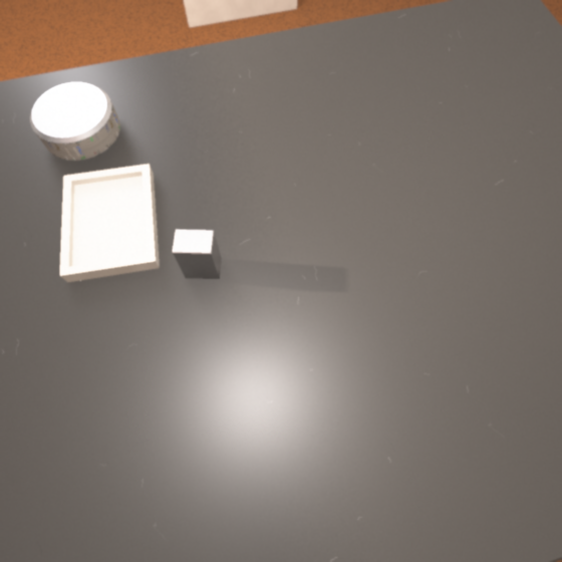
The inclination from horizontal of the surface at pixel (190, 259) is 90°.
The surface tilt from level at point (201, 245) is 0°.
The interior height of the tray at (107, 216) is 0.3 in.
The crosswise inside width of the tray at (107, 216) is 2.8 in.
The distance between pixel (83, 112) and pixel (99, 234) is 5.4 in.
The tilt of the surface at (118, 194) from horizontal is 0°.
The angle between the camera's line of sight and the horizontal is 66°.
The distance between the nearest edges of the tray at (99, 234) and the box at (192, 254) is 1.1 in.
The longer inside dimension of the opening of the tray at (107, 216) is 3.9 in.
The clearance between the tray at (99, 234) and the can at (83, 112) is 1.1 in.
